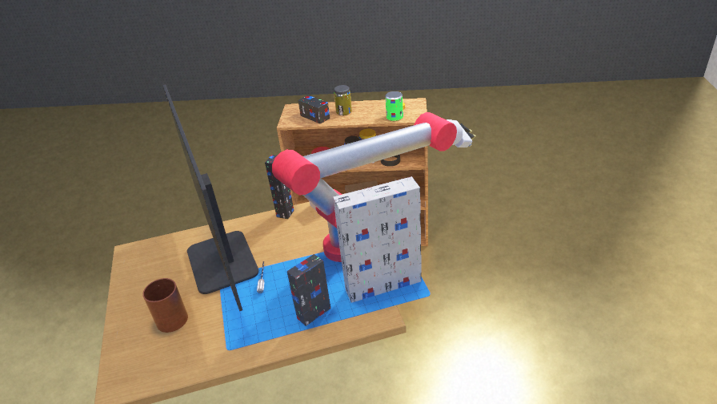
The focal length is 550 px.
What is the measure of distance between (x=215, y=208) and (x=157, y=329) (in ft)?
1.109

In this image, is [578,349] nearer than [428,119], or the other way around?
[428,119]

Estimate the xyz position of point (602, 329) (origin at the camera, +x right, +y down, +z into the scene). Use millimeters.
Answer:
(1013, 527, 2276)

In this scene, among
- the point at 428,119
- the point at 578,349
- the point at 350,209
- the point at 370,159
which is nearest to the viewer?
the point at 350,209

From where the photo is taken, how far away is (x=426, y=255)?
271.6cm

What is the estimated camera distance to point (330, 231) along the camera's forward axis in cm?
150.5

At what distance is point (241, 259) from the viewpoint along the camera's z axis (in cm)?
155.7

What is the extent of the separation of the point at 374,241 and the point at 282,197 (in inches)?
17.82

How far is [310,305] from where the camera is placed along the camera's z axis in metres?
1.334

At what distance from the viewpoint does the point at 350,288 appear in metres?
1.374

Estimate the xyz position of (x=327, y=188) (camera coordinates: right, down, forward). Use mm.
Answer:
(-78, -34, 1391)

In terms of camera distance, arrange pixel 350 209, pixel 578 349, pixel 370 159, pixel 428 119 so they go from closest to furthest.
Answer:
pixel 350 209 → pixel 370 159 → pixel 428 119 → pixel 578 349

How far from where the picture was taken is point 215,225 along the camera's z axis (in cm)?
114.9

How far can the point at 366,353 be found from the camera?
2.271 m

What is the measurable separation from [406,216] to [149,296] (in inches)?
26.40

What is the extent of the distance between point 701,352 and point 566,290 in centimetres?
54.9

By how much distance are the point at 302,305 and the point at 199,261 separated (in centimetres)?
41.4

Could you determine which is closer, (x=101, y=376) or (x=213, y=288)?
(x=101, y=376)

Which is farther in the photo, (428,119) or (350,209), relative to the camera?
(428,119)

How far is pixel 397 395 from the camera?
2.104 m

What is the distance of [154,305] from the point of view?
4.325 ft

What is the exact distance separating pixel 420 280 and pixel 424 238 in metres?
1.369

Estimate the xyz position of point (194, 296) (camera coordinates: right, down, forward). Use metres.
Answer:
(-0.442, 0.253, 1.471)
